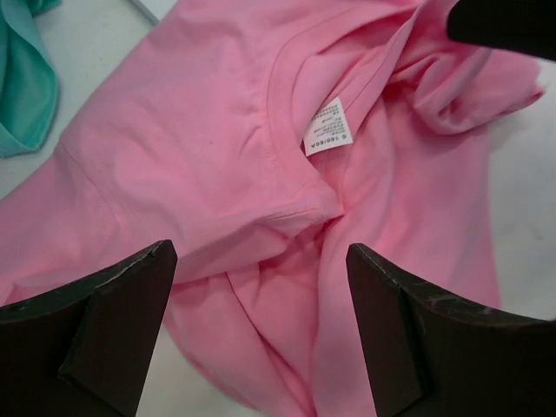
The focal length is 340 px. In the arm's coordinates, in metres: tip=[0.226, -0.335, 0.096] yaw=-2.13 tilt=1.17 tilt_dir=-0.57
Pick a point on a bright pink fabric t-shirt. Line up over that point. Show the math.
Bright pink fabric t-shirt: at (182, 151)
Going straight down, the gripper lands at: (259, 269)
Gap right in the picture ≈ -0.048 m
Gap up in the picture ≈ 0.067 m
Picture right, in the arm's axes = (cos(yaw), sin(yaw)) = (cos(-2.13), sin(-2.13)) = (-0.531, -0.848)
Picture up, in the arm's axes = (-sin(yaw), cos(yaw)) = (0.848, -0.531)
Move = gap right * picture right + gap up * picture up = -0.048 * (-0.531, -0.848) + 0.067 * (0.848, -0.531) = (0.082, 0.005) m
Goal = tip + move = (0.226, -0.335) + (0.082, 0.005) = (0.308, -0.330) m
Distance to move = sqrt(0.082^2 + 0.005^2) = 0.082 m
Lined up before the move (within 0.02 m)? 0.082 >= 0.02, so no
